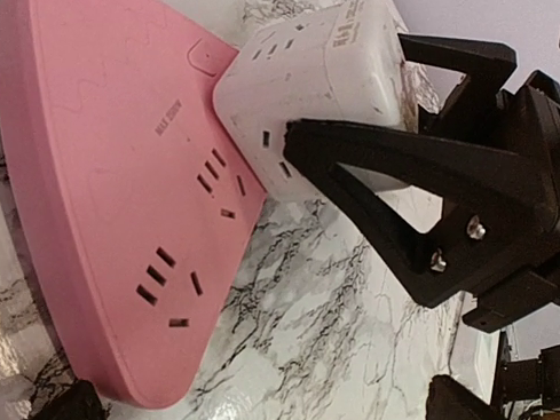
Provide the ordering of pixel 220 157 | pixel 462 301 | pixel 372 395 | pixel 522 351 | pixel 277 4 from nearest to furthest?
pixel 220 157 < pixel 372 395 < pixel 277 4 < pixel 462 301 < pixel 522 351

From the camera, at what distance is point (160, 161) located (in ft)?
0.362

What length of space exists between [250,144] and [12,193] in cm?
8.6

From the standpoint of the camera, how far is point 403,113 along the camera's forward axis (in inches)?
4.64

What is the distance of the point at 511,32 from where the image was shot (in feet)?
1.701

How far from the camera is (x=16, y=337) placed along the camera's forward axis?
94 mm

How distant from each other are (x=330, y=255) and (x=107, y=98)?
0.536 feet

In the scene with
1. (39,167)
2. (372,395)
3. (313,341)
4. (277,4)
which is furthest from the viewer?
(277,4)

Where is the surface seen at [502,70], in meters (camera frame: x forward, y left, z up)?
(0.128, -0.088, 0.054)

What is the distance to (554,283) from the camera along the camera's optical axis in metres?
0.100

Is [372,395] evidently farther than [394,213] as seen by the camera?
Yes

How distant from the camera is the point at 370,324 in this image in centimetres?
24.3

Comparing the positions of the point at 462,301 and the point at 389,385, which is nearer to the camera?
the point at 389,385

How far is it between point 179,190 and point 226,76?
0.052 metres

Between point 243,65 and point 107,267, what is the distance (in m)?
0.088

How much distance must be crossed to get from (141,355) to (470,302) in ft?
1.357

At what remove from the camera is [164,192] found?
0.359ft

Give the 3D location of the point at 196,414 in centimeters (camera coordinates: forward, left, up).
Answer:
(13.3, 3.2, -8.0)

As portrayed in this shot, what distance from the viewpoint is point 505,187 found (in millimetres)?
95

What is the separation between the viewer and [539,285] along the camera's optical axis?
103 millimetres

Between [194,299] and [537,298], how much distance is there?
0.365 feet

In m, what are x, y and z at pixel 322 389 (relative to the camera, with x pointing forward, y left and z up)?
(0.192, -0.023, -0.096)

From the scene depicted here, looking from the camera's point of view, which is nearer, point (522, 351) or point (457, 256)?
point (457, 256)
